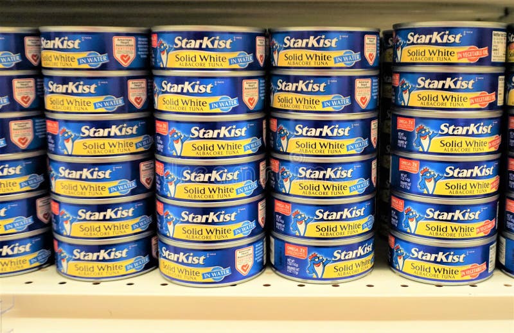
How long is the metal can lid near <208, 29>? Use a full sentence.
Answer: The longest visible dimension of the metal can lid near <208, 29> is 8.4 cm.
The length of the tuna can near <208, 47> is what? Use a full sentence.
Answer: End to end, the tuna can near <208, 47> spans about 8.6 cm.
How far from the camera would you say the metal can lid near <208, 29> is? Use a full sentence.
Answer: Relative to the camera, the metal can lid near <208, 29> sits at a depth of 59.9 cm.
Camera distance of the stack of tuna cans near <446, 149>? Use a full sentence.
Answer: The image puts the stack of tuna cans near <446, 149> at a depth of 61.8 cm.
